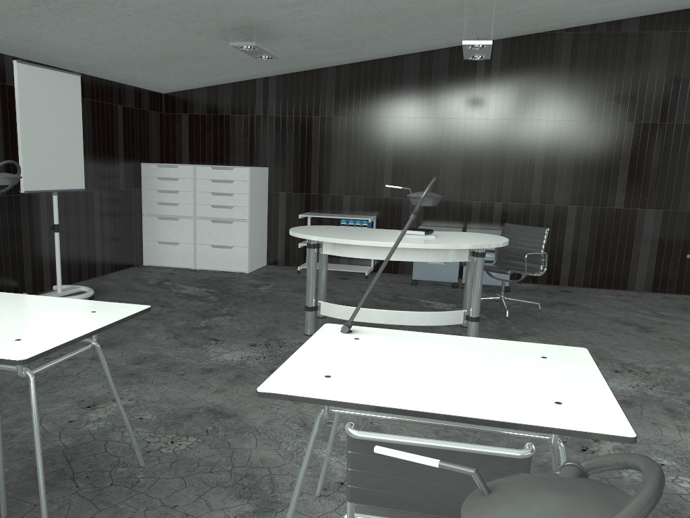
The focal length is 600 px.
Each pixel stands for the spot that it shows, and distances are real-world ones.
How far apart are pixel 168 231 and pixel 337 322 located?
9.57 ft

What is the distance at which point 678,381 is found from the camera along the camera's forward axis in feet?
11.9

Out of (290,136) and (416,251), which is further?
(290,136)

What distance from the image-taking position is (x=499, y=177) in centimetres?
648

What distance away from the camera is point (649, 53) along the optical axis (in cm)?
601

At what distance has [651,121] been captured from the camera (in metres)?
6.08

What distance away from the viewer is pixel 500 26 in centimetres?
576

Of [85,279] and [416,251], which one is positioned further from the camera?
[85,279]

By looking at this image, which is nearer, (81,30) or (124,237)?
(81,30)

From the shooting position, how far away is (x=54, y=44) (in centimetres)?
464

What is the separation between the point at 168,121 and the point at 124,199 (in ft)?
4.12

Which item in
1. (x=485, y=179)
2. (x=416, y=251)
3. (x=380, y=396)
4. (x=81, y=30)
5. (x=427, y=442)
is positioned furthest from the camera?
(x=485, y=179)

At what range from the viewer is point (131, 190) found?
6.59m

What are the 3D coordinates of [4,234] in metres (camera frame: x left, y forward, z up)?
(2.76, 4.84, 0.20)

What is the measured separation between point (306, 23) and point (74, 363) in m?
3.14

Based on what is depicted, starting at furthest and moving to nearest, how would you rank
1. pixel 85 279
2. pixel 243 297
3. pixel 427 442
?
pixel 85 279 → pixel 243 297 → pixel 427 442

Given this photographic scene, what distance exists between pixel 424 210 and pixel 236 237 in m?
2.11

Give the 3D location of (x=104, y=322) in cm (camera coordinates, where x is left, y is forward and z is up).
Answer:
(84, 208, -22)

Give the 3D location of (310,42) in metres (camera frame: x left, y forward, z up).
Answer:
(0.31, 5.53, 2.00)

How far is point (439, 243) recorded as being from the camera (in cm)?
392

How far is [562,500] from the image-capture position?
15.3 inches

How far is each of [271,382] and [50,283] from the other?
4.59m

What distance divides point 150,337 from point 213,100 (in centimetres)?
377
